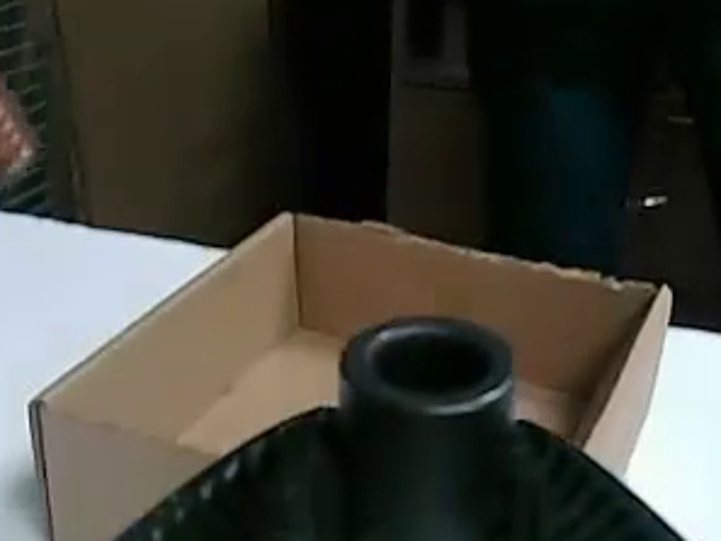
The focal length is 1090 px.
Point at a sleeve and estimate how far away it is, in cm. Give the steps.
Position in the image: (428, 488)
Edges: (354, 495), (514, 493)
Apparent span = √((514 − 354)² + (495 − 493)²) = 160 px
Real span ≈ 1.8 cm
Depth = focal length × real span ÷ apparent span = 1090 × 1.8 ÷ 160 = 12.3 cm
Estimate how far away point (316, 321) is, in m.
0.46
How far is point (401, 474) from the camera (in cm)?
12.0
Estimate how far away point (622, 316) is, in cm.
42.3
